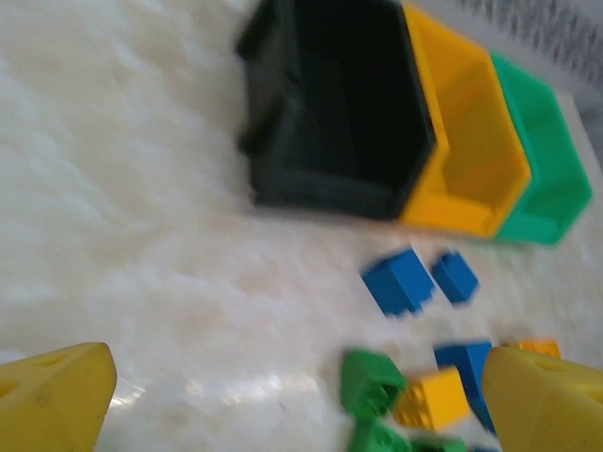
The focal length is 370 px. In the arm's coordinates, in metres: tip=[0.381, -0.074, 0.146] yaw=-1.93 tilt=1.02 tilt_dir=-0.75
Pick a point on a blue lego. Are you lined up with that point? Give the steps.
Blue lego: pixel (399, 282)
Where the gripper would land if lowered straight down: (167, 384)
Error right in the picture ≈ 0.141 m
Error up in the picture ≈ 0.071 m
Picture right, in the arm's axes = (cos(yaw), sin(yaw)) = (cos(-1.93), sin(-1.93)) = (-0.352, -0.936)
Picture up, in the arm's axes = (-sin(yaw), cos(yaw)) = (0.936, -0.352)
Move = error right * picture right + error up * picture up = 0.141 * (-0.352, -0.936) + 0.071 * (0.936, -0.352) = (0.017, -0.157) m
New position = tip + move = (0.381, -0.074) + (0.017, -0.157) = (0.398, -0.231) m
Distance to move = sqrt(0.017^2 + (-0.157)^2) = 0.158 m
Lined up (within 0.02 m)? 0.158 >= 0.02, so no
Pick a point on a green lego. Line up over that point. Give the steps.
Green lego: pixel (373, 381)
Where the gripper would land if lowered straight down: (167, 384)
Error right in the picture ≈ 0.121 m
Error up in the picture ≈ 0.005 m
Picture right, in the arm's axes = (cos(yaw), sin(yaw)) = (cos(-1.93), sin(-1.93)) = (-0.352, -0.936)
Picture up, in the arm's axes = (-sin(yaw), cos(yaw)) = (0.936, -0.352)
Move = error right * picture right + error up * picture up = 0.121 * (-0.352, -0.936) + 0.005 * (0.936, -0.352) = (-0.038, -0.115) m
New position = tip + move = (0.381, -0.074) + (-0.038, -0.115) = (0.343, -0.189) m
Distance to move = sqrt((-0.038)^2 + (-0.115)^2) = 0.121 m
Already lined up (within 0.02 m)? 0.121 >= 0.02, so no
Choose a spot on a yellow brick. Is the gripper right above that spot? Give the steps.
Yellow brick: pixel (434, 404)
Where the gripper would land if lowered straight down: (167, 384)
Error right in the picture ≈ 0.164 m
Error up in the picture ≈ -0.008 m
Picture right, in the arm's axes = (cos(yaw), sin(yaw)) = (cos(-1.93), sin(-1.93)) = (-0.352, -0.936)
Picture up, in the arm's axes = (-sin(yaw), cos(yaw)) = (0.936, -0.352)
Move = error right * picture right + error up * picture up = 0.164 * (-0.352, -0.936) + (-0.008) * (0.936, -0.352) = (-0.065, -0.151) m
New position = tip + move = (0.381, -0.074) + (-0.065, -0.151) = (0.316, -0.225) m
Distance to move = sqrt((-0.065)^2 + (-0.151)^2) = 0.164 m
Lined up (within 0.02 m)? 0.164 >= 0.02, so no
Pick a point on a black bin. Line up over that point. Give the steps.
Black bin: pixel (337, 138)
Where the gripper would land if lowered straight down: (167, 384)
Error right in the picture ≈ 0.111 m
Error up in the picture ≈ 0.201 m
Picture right, in the arm's axes = (cos(yaw), sin(yaw)) = (cos(-1.93), sin(-1.93)) = (-0.352, -0.936)
Picture up, in the arm's axes = (-sin(yaw), cos(yaw)) = (0.936, -0.352)
Move = error right * picture right + error up * picture up = 0.111 * (-0.352, -0.936) + 0.201 * (0.936, -0.352) = (0.149, -0.175) m
New position = tip + move = (0.381, -0.074) + (0.149, -0.175) = (0.530, -0.249) m
Distance to move = sqrt(0.149^2 + (-0.175)^2) = 0.230 m
Already lined up (within 0.02 m)? 0.230 >= 0.02, so no
